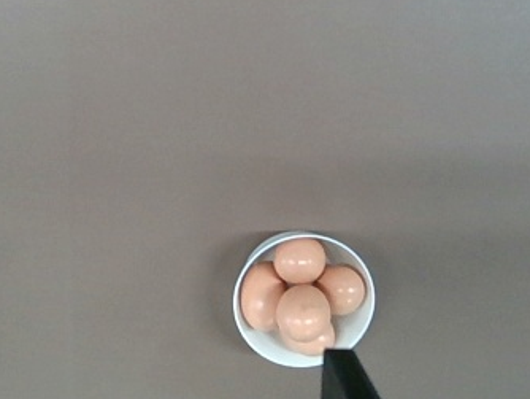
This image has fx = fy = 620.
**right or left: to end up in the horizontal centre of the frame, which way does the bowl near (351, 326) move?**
Left

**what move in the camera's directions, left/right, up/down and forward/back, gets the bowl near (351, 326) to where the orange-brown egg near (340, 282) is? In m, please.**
0.012 meters left, 0.040 meters up, 0.010 meters back

